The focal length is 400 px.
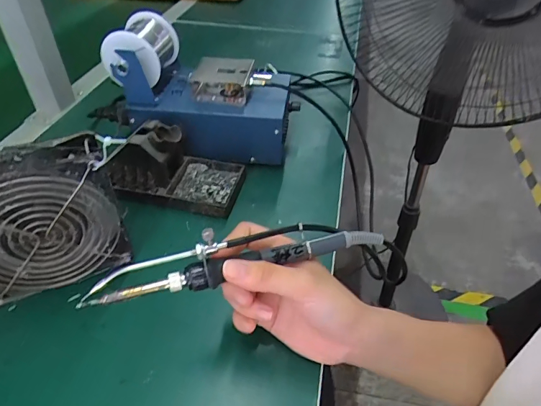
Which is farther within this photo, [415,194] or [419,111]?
[415,194]

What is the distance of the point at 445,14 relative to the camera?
574mm

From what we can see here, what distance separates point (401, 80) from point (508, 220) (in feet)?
4.06

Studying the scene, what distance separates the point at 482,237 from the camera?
148.9 centimetres

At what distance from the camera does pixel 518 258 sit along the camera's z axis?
1410 millimetres

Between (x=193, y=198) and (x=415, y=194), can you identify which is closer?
(x=193, y=198)

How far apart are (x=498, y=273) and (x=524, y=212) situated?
38.5 cm

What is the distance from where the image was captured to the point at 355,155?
1.42m

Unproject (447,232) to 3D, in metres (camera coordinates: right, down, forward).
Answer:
(0.650, 0.107, 1.478)

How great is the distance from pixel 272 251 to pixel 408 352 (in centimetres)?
13.1

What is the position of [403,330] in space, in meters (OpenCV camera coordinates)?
(0.100, 0.095, 0.300)

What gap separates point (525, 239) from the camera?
4.887 ft

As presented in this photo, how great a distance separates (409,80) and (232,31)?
425 millimetres

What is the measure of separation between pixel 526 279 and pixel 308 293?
1.36m

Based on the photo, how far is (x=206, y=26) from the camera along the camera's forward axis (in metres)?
0.86

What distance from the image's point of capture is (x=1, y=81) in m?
0.88

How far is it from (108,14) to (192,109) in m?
0.85

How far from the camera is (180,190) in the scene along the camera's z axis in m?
0.44

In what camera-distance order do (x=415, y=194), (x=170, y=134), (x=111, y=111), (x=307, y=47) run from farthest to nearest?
1. (x=415, y=194)
2. (x=307, y=47)
3. (x=111, y=111)
4. (x=170, y=134)

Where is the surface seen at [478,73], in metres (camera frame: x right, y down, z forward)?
(0.289, -0.180, 0.560)

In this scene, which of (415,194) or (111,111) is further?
(415,194)

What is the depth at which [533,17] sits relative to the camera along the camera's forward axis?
1.581ft

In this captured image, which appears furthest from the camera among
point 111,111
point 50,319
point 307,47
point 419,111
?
point 307,47
